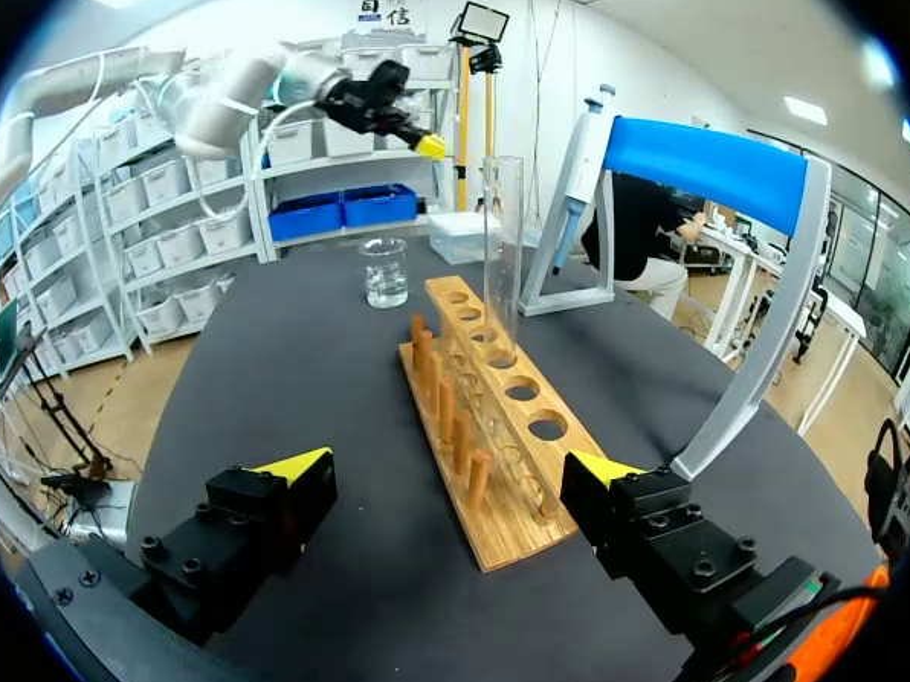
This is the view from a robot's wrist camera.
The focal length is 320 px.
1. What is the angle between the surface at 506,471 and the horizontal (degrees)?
3
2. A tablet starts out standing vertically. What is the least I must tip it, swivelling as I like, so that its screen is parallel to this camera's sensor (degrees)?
35
